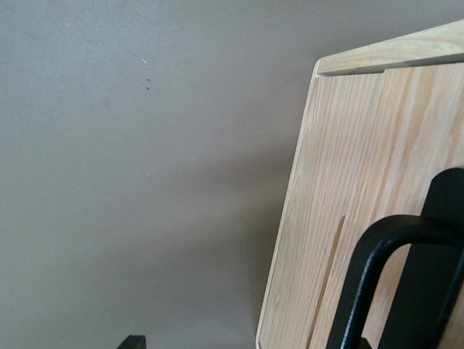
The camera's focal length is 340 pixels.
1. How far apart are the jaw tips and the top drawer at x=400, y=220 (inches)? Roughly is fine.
approximately 3 in
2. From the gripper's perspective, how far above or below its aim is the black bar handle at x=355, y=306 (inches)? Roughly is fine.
up: 1 in
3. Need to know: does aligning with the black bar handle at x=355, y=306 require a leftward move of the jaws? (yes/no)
no
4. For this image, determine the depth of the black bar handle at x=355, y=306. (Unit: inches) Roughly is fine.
approximately 5 in
